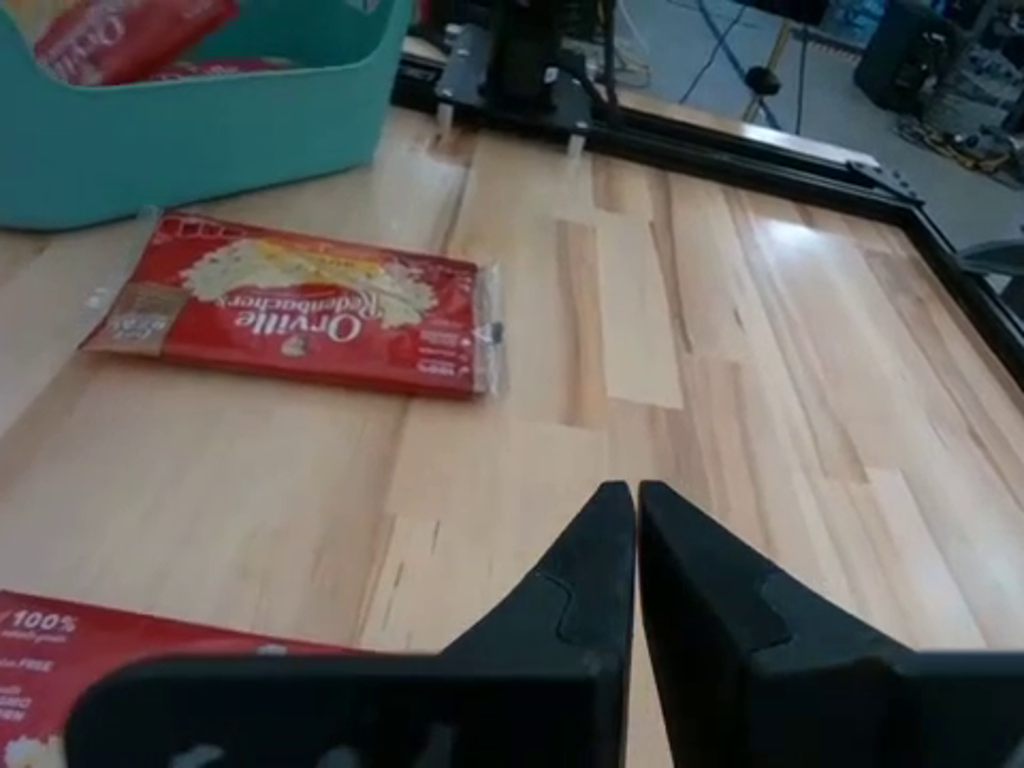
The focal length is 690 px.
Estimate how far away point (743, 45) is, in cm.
353.6
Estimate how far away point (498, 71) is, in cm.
54.5
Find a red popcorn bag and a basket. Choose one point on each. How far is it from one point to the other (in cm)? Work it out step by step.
Red popcorn bag: pixel (274, 301), depth ≈ 31.8 cm
Basket: pixel (37, 152), depth ≈ 29.9 cm
Difference in the image plane ≈ 11.6 cm
Depth difference = 31.8 − 29.9 = 1.9 cm
Total distance = √(difference in the image plane² + depth difference²) = √(11.6² + 1.9²) = 11.8 cm
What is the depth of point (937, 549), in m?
0.323
